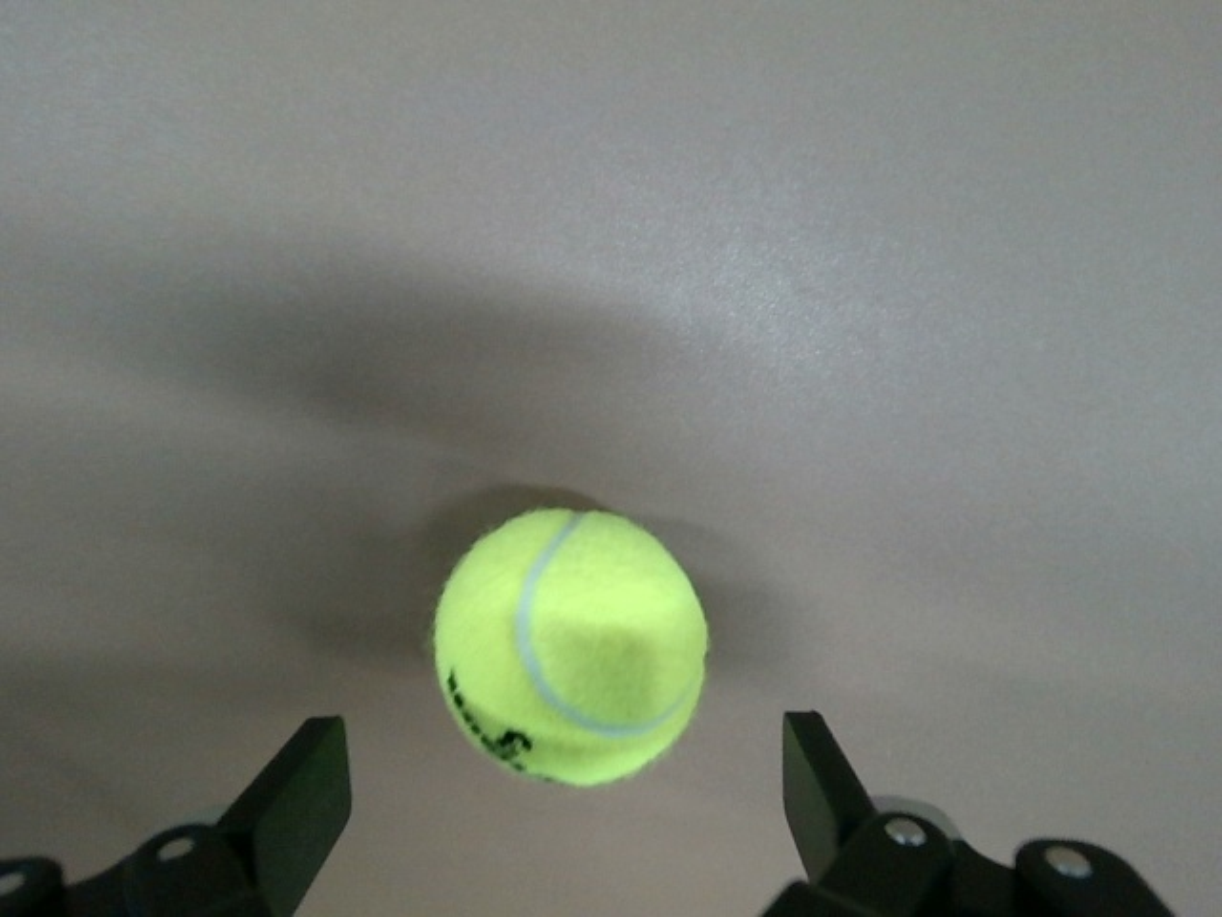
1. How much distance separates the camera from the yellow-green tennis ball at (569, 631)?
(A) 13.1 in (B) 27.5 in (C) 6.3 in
C
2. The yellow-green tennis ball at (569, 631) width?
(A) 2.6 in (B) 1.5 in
A
